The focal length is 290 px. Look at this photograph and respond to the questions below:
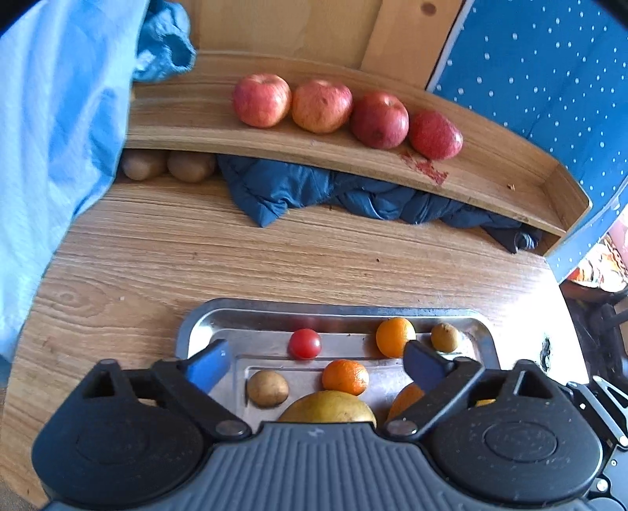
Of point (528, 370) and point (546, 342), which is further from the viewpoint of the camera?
point (546, 342)

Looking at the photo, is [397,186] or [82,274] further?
[397,186]

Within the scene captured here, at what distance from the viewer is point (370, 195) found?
32.7 centimetres

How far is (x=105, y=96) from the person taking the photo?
187 millimetres

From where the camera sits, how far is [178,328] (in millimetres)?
216

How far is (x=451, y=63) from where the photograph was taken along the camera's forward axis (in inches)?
10.51

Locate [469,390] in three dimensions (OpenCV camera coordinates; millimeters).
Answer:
(46, 36, 74)

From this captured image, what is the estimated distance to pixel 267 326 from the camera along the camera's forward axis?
0.232m

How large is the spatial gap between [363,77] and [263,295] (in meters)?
0.276

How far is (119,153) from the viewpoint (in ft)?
0.819

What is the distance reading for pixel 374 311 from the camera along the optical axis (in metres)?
0.249

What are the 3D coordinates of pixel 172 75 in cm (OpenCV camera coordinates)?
(-16.1, -22.0, 24.1)

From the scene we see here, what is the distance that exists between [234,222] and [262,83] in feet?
0.493

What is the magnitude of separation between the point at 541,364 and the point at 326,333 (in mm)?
280

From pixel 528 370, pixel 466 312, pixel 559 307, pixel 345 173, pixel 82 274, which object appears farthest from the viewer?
pixel 559 307

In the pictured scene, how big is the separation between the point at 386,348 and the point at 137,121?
36.1 cm

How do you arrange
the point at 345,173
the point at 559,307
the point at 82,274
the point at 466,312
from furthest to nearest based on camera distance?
the point at 559,307 > the point at 345,173 > the point at 466,312 > the point at 82,274

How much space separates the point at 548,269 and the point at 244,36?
0.570 m

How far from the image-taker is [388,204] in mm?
331

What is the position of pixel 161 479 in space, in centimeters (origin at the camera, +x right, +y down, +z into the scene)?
(-3.0, 4.1, 4.0)

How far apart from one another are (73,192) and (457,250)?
0.462m

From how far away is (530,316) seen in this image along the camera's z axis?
12.17 inches

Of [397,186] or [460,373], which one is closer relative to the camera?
[460,373]
